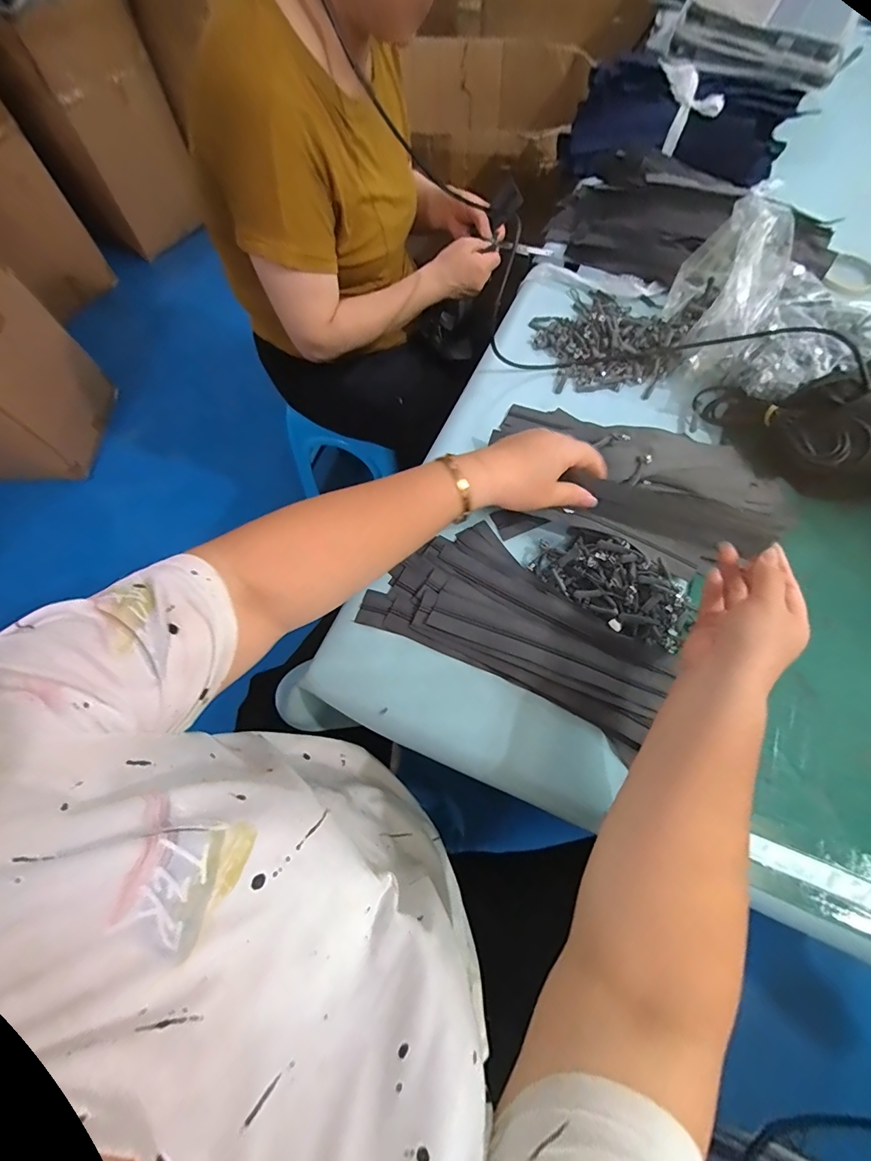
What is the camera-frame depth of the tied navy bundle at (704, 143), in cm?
75.3
